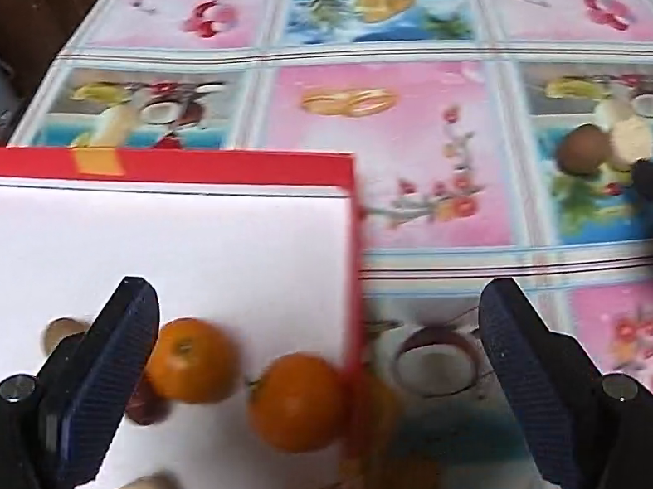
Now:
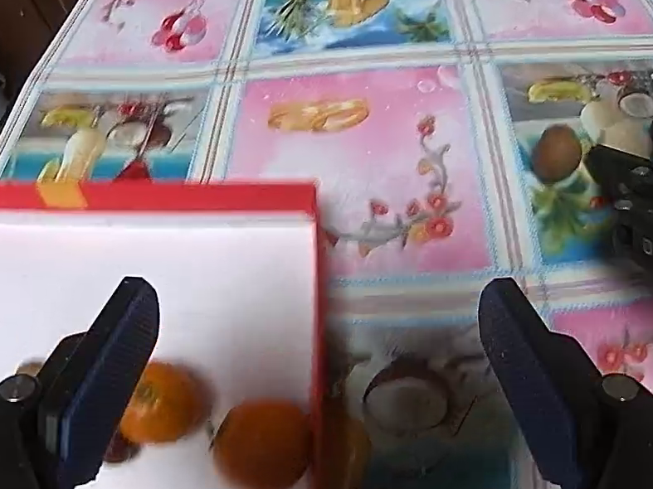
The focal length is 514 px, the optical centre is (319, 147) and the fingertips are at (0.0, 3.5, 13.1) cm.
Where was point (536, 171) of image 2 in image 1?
[558, 160]
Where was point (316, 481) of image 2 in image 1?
[352, 438]
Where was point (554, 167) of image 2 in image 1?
[580, 157]
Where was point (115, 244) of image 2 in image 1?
[148, 211]
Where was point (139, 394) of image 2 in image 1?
[175, 351]
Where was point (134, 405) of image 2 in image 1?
[169, 362]
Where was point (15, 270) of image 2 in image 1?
[43, 236]
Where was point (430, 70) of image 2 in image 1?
[454, 65]
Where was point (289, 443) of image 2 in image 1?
[322, 402]
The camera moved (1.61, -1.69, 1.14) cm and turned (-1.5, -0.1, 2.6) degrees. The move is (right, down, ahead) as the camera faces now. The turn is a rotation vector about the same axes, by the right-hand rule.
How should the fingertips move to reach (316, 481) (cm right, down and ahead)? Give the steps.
In image 1: (352, 438)
Lens distortion: too large to triangulate
Estimated depth ≈ 13.3 cm
Right of the camera ≈ -0.1 cm
Down from the camera ≈ 10.2 cm
Offset = (right, down, depth) − fingertips = (-0.1, 10.2, 13.3) − (0.0, 3.5, 13.1) = (-0.1, 6.7, 0.2) cm
Between the fingers? no
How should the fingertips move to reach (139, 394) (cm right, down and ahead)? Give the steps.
In image 1: (175, 351)
Lens distortion: too large to triangulate
Estimated depth ≈ 15.3 cm
Right of the camera ≈ -6.1 cm
Down from the camera ≈ 8.4 cm
Offset = (right, down, depth) − fingertips = (-6.1, 8.4, 15.3) − (0.0, 3.5, 13.1) = (-6.1, 4.9, 2.2) cm
Between the fingers? no
